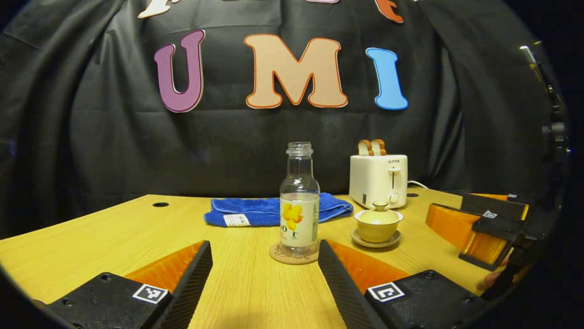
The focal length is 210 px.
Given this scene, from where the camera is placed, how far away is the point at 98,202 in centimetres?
53.3

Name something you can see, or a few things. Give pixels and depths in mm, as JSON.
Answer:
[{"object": "round coaster", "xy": [294, 255], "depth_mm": 286}]

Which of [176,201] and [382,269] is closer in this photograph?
[382,269]

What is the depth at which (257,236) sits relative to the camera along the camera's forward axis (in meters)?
0.38

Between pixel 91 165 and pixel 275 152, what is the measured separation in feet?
2.42

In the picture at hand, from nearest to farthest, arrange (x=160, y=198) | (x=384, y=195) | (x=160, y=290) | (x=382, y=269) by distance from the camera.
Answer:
(x=160, y=290), (x=382, y=269), (x=384, y=195), (x=160, y=198)

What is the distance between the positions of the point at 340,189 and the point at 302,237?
45.8 centimetres

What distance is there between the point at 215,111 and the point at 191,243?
1.511ft

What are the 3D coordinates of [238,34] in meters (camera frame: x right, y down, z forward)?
(-0.173, -0.530, 0.578)

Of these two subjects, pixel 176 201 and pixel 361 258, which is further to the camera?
pixel 176 201

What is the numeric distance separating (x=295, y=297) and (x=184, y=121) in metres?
0.63

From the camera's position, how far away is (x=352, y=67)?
657mm

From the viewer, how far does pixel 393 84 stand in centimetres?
68.2

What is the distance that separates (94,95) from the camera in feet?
1.58

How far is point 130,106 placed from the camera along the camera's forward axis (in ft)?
1.78

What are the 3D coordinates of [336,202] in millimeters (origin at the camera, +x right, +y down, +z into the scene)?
(117, 114, 519)

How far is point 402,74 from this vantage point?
689 millimetres

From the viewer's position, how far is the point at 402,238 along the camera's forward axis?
32.8 centimetres
